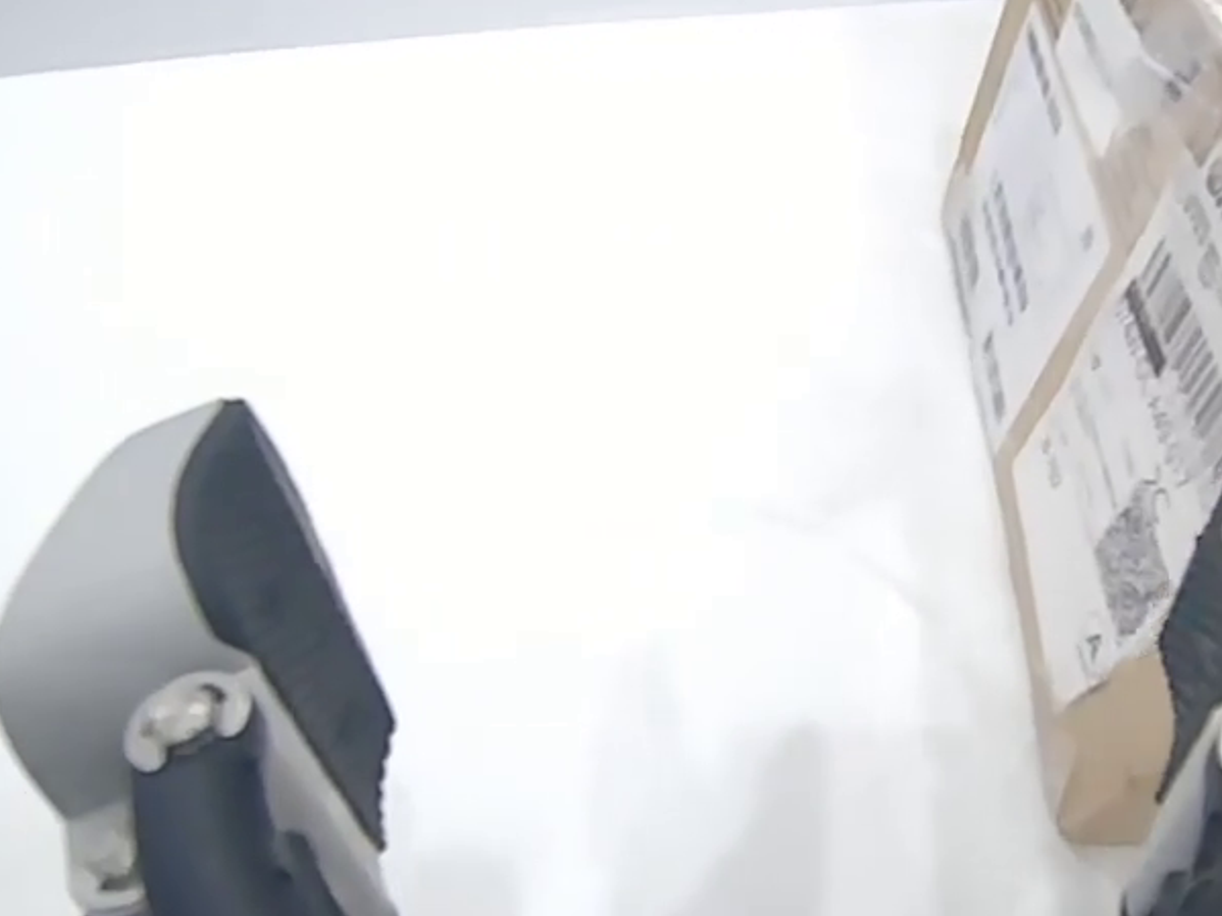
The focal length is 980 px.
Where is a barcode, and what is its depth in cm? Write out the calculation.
Pixel: (1133, 564)
Endpoints: (1120, 509), (1144, 625)
Apparent size = √((1144 − 1120)² + (625 − 509)²) = 118 px
True size ≈ 2.6 cm
Distance = focal length × true size ÷ apparent size = 980 × 2.6 ÷ 118 = 21.6 cm
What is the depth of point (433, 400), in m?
0.305
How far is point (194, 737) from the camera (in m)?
0.074
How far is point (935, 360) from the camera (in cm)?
33.0
